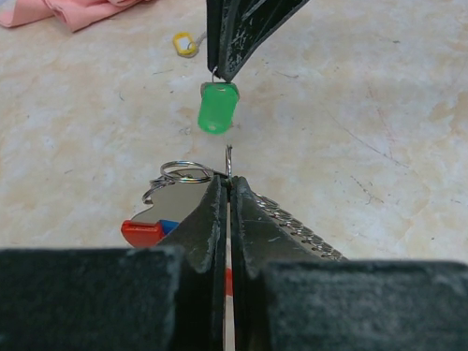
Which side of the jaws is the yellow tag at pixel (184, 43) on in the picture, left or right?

left

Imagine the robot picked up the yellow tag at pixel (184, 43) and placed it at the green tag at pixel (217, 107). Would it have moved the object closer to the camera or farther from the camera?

closer

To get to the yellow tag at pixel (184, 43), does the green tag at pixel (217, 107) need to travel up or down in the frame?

up

